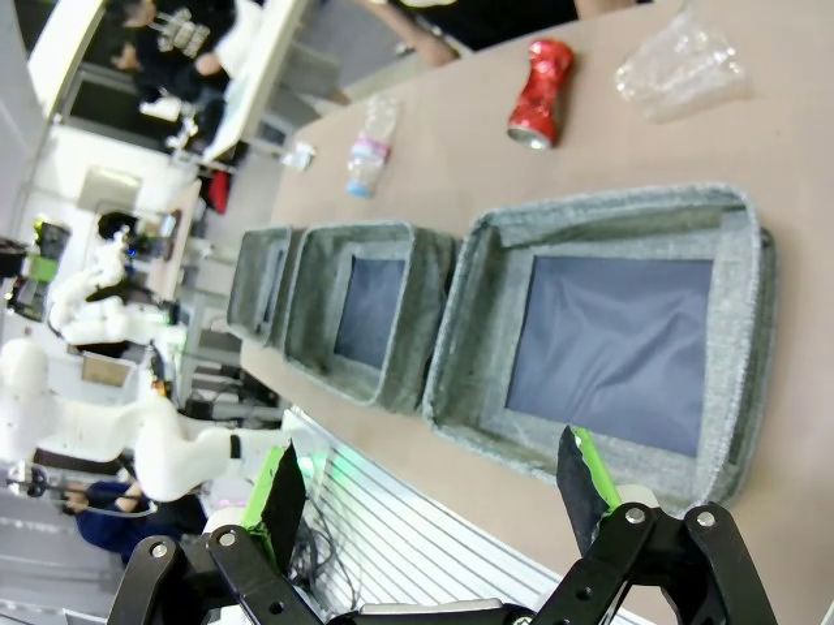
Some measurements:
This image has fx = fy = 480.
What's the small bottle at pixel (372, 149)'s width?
About 5.5 cm
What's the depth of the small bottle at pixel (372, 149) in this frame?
About 72.6 cm
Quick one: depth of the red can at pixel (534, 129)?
About 45.8 cm
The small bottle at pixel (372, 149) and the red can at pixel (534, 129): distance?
About 34.0 cm
